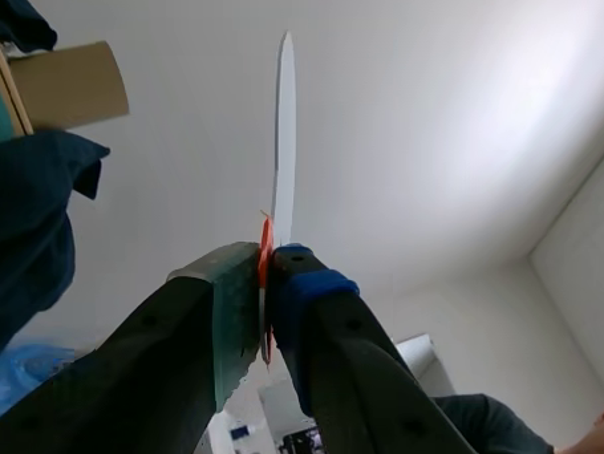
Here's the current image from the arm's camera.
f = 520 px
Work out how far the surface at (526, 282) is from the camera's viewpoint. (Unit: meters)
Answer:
It's 2.569 m away.
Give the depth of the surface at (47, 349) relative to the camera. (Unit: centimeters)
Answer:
181.2 cm.
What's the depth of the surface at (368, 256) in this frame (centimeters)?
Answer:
205.7 cm, roughly.
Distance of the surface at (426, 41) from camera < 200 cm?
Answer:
yep
